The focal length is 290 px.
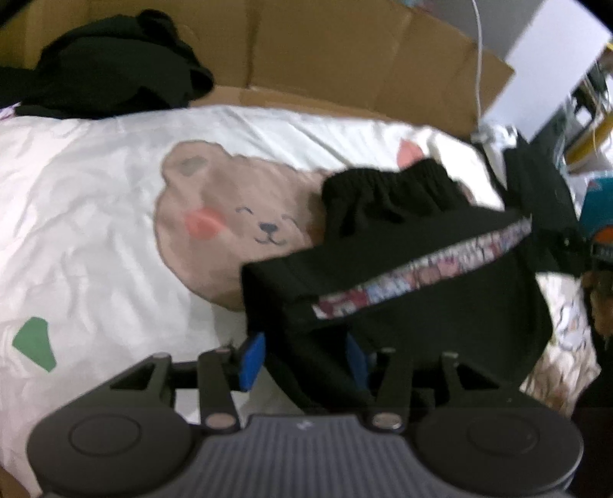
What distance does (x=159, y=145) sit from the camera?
25.4 centimetres

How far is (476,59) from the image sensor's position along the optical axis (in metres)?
0.298

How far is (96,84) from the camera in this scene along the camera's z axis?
211 millimetres

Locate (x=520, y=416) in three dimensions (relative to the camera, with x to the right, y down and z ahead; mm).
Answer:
(55, 37, 49)

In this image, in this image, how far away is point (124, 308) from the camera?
7.16 inches

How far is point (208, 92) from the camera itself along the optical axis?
347 millimetres

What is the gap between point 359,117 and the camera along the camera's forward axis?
414 millimetres

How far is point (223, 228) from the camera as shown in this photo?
0.764 feet

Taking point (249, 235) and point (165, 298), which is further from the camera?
point (249, 235)

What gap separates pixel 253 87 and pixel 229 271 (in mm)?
336

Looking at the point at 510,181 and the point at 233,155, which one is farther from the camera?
the point at 510,181

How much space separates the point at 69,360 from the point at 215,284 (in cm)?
13.8

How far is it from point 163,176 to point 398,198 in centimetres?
22.3

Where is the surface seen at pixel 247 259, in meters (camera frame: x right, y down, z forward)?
(-0.046, -0.008, 0.226)

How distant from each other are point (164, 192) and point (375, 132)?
295 millimetres

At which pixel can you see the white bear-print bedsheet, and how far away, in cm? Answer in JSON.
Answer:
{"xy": [96, 214], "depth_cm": 20.4}

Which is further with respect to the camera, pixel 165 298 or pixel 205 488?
pixel 165 298

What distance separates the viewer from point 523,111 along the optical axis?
38.8cm
